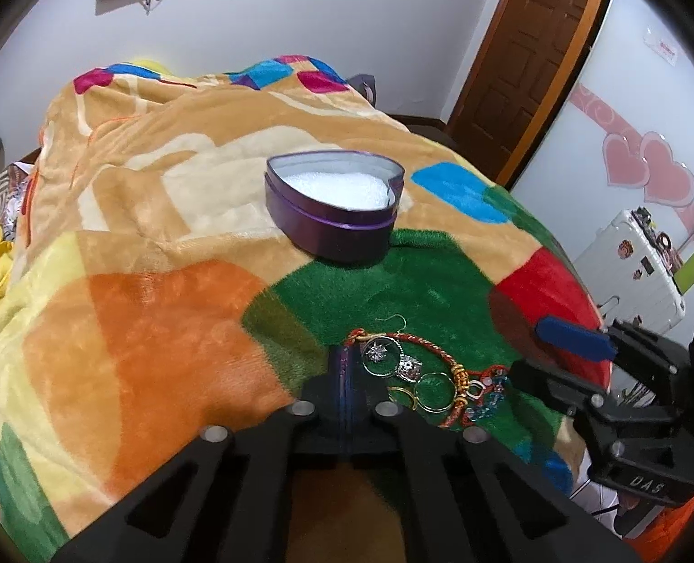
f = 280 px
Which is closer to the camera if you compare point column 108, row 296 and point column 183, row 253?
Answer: point column 108, row 296
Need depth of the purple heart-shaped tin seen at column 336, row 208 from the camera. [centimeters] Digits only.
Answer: 14.2
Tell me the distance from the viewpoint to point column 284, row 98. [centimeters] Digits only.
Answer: 29.1
